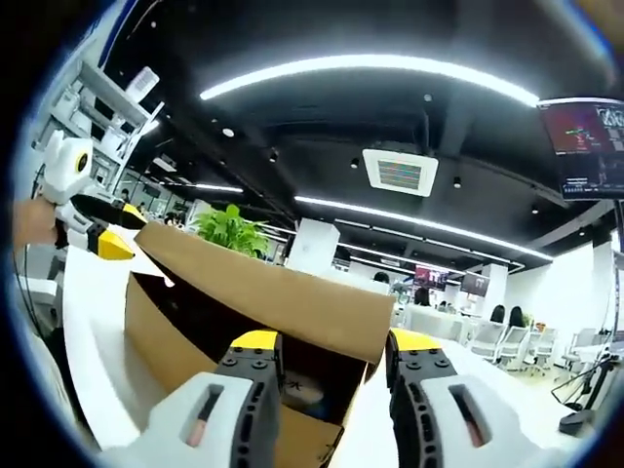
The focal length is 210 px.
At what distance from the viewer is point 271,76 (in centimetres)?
164.6

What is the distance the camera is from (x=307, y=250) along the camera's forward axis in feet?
17.00

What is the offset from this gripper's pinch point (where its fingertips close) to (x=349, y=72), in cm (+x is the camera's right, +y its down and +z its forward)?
(19.9, -170.3, 142.8)

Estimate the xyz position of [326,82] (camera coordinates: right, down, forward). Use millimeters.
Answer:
(-25, -1650, 1729)

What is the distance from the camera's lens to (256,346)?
0.08 metres

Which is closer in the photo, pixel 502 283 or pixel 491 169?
pixel 491 169

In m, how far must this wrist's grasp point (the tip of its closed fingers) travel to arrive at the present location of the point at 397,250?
5.43

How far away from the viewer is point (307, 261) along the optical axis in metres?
5.10

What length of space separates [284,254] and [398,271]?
9.752 ft

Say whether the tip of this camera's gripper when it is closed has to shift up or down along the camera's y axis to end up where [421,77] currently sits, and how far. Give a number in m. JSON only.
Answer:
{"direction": "up", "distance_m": 1.585}

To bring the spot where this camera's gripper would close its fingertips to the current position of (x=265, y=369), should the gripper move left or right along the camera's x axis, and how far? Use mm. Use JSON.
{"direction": "left", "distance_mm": 35}

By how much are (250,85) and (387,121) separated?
1.74m

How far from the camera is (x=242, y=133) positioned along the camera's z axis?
2.84 m

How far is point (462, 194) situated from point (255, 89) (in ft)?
10.92

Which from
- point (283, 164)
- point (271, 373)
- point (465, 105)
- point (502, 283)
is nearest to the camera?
point (271, 373)

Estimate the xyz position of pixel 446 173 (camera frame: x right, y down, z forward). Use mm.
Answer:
(1656, -905, 2451)

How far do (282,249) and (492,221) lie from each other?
4.95m

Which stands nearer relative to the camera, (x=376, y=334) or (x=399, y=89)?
(x=376, y=334)

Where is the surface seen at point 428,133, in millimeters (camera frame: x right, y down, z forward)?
(1182, -1232, 1992)

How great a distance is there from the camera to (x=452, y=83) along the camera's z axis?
4.149ft

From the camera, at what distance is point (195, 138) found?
3.12m

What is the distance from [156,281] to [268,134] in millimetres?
3116

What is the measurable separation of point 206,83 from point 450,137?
3.25m

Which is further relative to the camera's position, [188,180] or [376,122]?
[188,180]

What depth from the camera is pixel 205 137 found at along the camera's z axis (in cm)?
308.1

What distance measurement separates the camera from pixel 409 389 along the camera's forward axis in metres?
0.05

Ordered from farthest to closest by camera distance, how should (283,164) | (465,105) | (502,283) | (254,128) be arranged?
(502,283), (283,164), (254,128), (465,105)
